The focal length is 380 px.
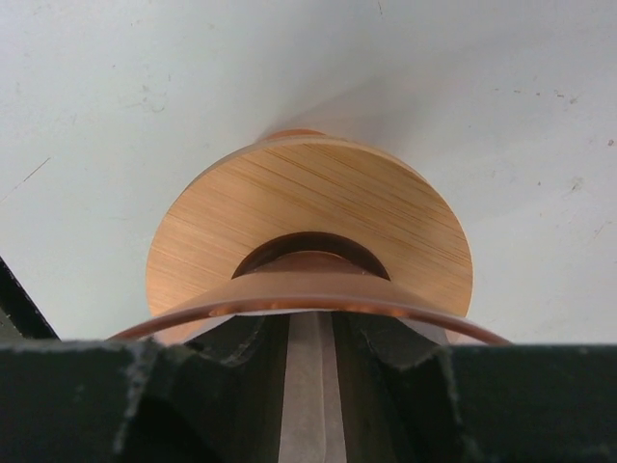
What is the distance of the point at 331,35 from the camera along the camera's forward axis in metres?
0.230

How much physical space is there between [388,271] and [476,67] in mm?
179

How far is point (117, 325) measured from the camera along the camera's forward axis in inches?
11.97

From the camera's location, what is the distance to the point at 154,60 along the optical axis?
0.229 meters

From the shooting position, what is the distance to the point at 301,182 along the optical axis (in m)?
0.122

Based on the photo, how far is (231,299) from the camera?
0.300 ft

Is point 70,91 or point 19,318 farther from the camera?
point 19,318

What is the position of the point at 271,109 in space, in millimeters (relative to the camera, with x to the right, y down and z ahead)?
(-27, -81, 245)

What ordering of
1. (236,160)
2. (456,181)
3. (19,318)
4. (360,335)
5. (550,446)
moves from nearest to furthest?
(550,446), (360,335), (236,160), (456,181), (19,318)

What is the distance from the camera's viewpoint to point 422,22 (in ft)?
0.757

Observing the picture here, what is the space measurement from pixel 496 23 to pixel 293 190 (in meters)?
0.201

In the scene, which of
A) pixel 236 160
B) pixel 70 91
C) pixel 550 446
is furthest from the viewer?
pixel 70 91

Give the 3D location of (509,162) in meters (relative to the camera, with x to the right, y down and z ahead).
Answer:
(0.142, -0.051, 0.269)

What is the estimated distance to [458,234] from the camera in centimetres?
13.2

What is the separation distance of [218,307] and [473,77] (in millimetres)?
234

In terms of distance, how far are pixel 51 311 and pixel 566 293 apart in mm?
424

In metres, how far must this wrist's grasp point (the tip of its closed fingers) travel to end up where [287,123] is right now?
0.135

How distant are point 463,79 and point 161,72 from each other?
19.3 cm

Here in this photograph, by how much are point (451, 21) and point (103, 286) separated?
1.009 ft

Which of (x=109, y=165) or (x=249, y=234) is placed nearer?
(x=249, y=234)

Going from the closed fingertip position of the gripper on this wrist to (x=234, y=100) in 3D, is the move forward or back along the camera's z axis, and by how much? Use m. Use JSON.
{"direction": "forward", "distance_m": 0.092}

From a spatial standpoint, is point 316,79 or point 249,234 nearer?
point 249,234

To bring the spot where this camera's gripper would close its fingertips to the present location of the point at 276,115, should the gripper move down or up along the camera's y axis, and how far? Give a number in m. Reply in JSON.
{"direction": "up", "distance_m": 0.094}

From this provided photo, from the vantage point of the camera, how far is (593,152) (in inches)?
10.63

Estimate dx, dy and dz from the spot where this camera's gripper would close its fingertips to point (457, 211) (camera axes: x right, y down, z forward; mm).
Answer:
(110, -33, 133)

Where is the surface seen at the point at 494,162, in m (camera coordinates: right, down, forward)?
(0.130, -0.051, 0.269)

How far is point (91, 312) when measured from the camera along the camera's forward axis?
29.8cm
